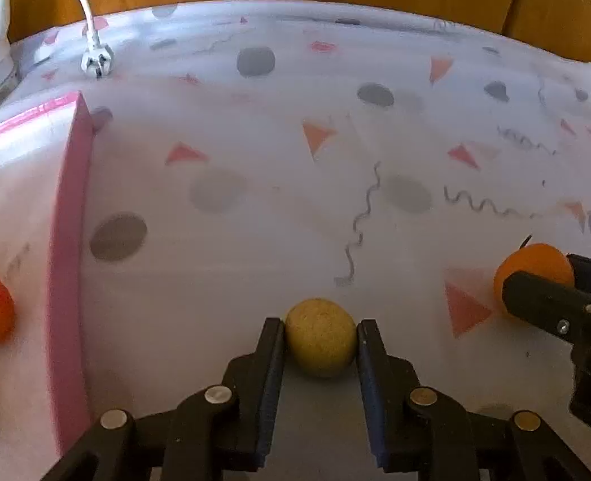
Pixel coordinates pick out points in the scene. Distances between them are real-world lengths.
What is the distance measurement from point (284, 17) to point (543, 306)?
39.2 cm

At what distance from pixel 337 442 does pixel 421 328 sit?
0.194 ft

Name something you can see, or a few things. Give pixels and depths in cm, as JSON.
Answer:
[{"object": "yellow fruit", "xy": [320, 344], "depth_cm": 10.8}, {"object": "pink-rimmed tray", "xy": [68, 239], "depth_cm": 12.9}]

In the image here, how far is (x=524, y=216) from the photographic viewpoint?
183 millimetres

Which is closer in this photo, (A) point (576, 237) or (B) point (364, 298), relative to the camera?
(B) point (364, 298)

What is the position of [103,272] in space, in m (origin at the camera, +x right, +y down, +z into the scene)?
(-0.088, 0.014, 0.140)

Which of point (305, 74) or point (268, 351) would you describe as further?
point (305, 74)

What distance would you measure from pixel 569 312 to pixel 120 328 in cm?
16.5

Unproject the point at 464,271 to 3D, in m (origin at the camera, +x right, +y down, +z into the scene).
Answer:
(0.082, 0.015, 0.155)

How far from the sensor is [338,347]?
10.8 cm

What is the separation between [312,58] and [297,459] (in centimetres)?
27.0

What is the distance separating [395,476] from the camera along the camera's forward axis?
0.315 ft

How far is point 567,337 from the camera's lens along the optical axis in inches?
3.35

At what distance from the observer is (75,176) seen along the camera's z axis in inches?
6.05

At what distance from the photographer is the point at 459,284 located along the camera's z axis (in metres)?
0.15

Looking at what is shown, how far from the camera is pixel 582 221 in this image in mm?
184

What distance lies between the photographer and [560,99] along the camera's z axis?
0.925ft

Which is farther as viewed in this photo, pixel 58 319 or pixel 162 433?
pixel 58 319
